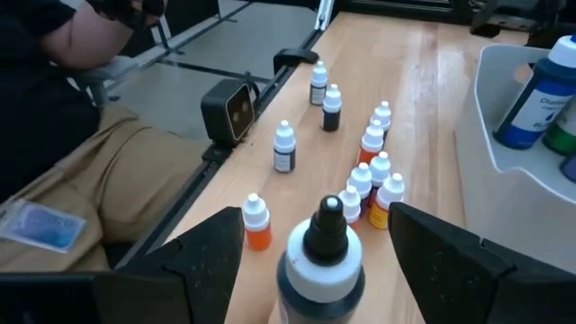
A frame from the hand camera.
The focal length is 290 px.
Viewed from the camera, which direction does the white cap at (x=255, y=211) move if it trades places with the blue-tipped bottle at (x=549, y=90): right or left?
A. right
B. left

A. right

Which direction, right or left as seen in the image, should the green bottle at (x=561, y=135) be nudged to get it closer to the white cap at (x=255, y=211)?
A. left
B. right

A. left

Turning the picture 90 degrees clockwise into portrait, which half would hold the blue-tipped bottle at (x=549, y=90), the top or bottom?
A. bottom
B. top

A. bottom

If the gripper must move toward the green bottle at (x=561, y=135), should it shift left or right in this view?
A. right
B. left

A. right

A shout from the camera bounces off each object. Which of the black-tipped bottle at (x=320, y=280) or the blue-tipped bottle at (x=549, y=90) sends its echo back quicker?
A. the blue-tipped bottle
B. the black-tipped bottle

B. the black-tipped bottle

